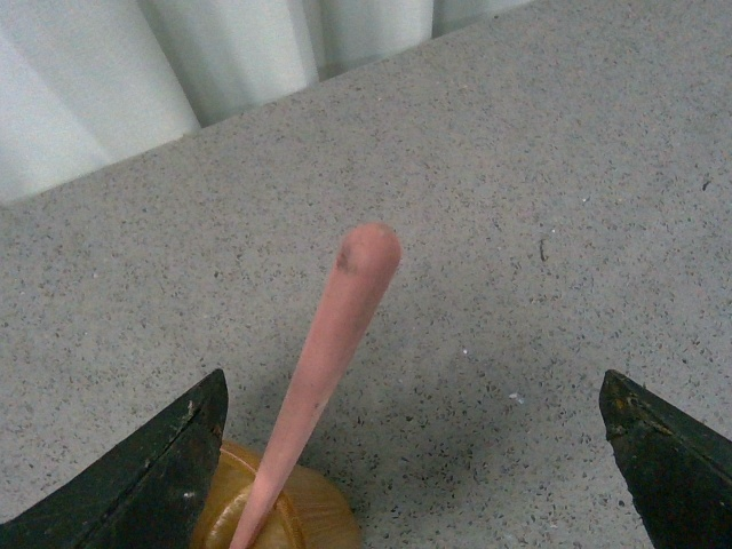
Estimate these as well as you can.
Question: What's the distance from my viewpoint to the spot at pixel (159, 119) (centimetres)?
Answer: The spot at pixel (159, 119) sits about 34.3 cm away.

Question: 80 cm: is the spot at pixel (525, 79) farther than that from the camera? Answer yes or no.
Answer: no

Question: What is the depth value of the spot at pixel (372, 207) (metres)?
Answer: Roughly 0.314 m.

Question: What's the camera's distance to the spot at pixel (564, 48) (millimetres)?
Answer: 372 mm from the camera.

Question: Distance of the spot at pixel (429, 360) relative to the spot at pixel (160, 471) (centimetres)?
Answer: About 20.4 cm, straight-line.

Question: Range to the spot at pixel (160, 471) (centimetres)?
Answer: Estimated at 7.3 cm.

